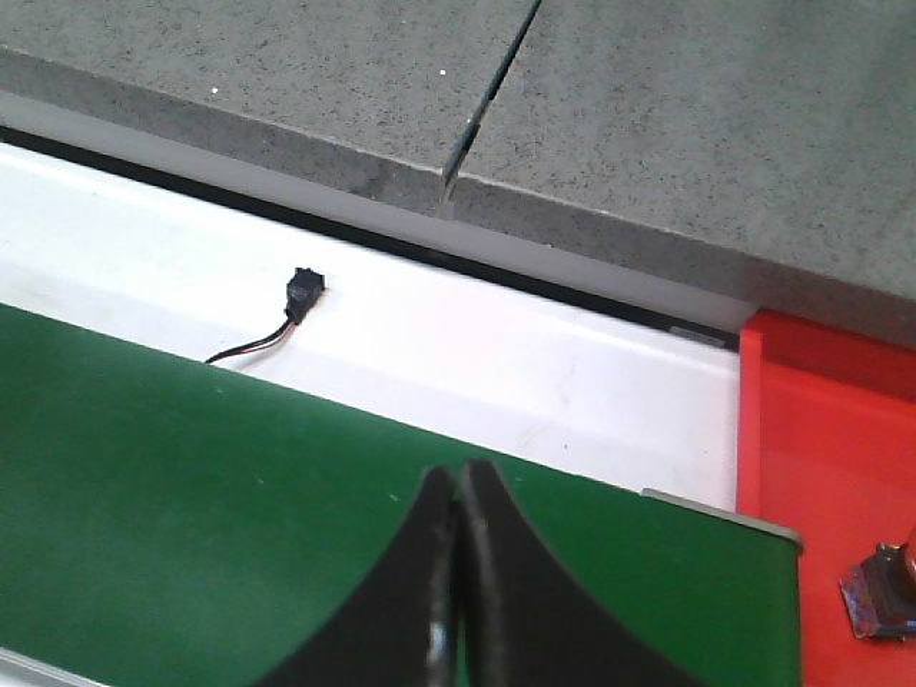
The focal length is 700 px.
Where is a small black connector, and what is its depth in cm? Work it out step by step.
Pixel: (307, 285)
Endpoints: (288, 316), (314, 272)
Apparent size = √((314 − 288)² + (316 − 272)²) = 51 px
Real size ≈ 3.7 cm
Depth = focal length × real size / apparent size = 700 × 3.7 / 51 = 50.8 cm
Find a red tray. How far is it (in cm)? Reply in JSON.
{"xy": [827, 394], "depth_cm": 48.5}
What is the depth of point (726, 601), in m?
0.316
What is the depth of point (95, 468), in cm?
32.5
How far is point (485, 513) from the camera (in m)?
0.093
